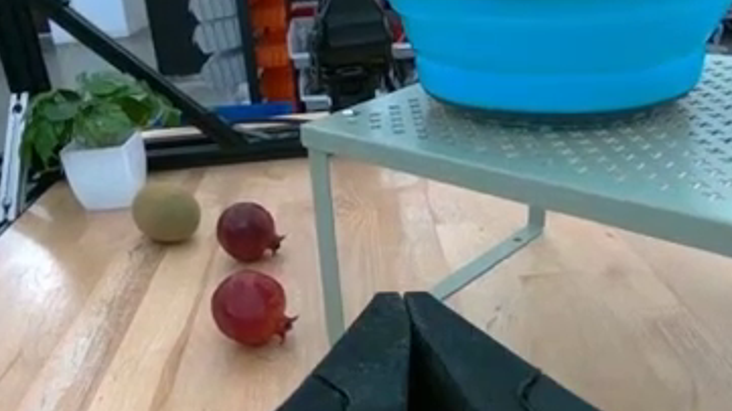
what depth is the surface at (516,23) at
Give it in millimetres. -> approx. 267 millimetres
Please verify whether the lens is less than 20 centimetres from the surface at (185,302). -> no
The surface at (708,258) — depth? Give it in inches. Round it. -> approx. 19 inches
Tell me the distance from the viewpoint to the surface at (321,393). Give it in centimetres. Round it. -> approx. 7 centimetres
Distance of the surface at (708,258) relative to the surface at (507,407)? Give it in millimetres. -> approx. 478 millimetres
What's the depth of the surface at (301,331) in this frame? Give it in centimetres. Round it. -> approx. 44 centimetres
